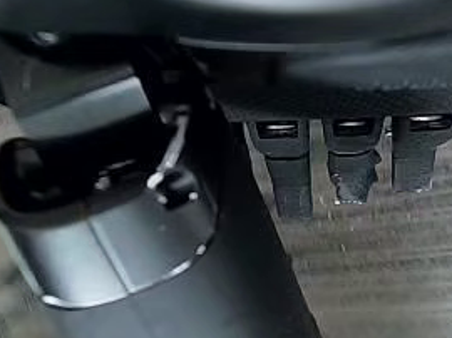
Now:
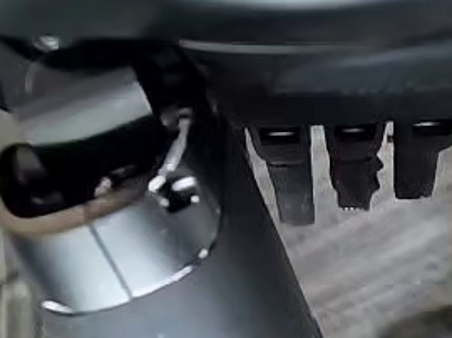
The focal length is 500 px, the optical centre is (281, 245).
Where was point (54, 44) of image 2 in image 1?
on the gripper
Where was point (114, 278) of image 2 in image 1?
moved
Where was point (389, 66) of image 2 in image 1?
on the gripper
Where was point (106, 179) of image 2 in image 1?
on the gripper
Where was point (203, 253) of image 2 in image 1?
moved
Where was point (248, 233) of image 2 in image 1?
on the gripper
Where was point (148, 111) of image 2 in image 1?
on the gripper
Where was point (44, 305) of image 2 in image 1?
on the gripper
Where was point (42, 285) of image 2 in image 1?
on the gripper
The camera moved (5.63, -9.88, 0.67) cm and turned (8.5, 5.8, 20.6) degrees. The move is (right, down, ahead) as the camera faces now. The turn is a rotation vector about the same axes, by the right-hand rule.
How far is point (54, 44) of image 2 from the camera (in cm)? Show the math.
Match in image 1: it moves with the camera, so can't triangulate
Depth ≈ 5.7 cm
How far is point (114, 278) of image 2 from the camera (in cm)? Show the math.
Match in image 1: it moved, so can't triangulate
Depth ≈ 6.2 cm
